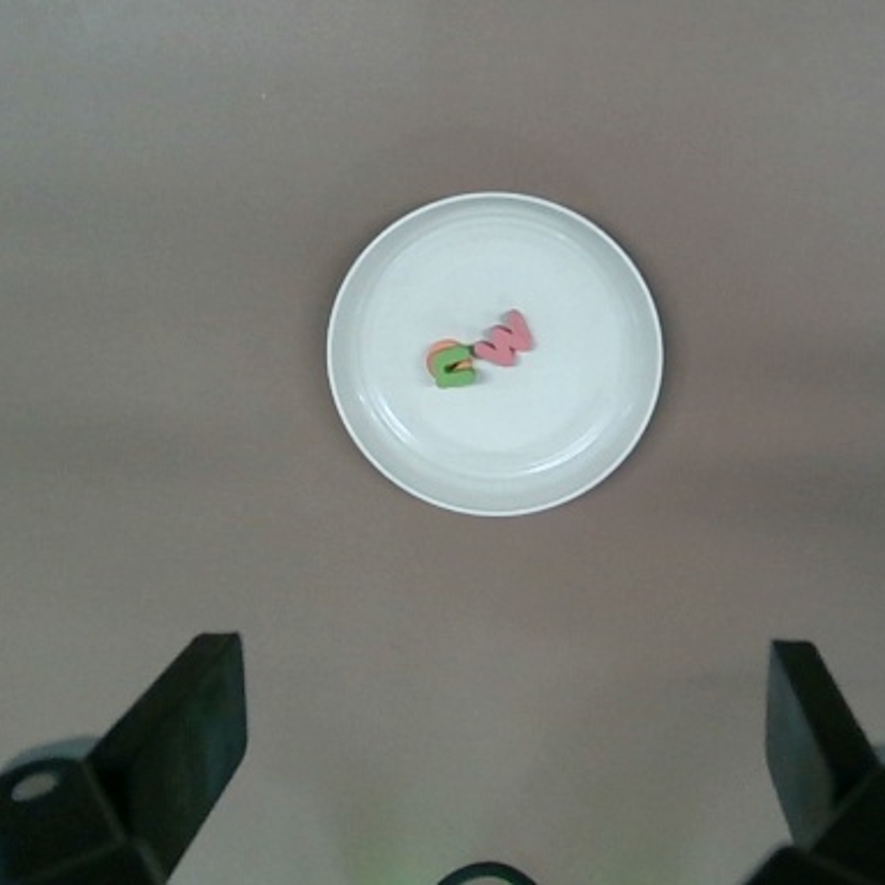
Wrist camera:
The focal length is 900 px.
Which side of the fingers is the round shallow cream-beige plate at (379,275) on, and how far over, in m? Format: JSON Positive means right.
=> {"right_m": -0.100}
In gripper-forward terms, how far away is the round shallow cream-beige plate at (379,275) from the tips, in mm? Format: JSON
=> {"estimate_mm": 372}
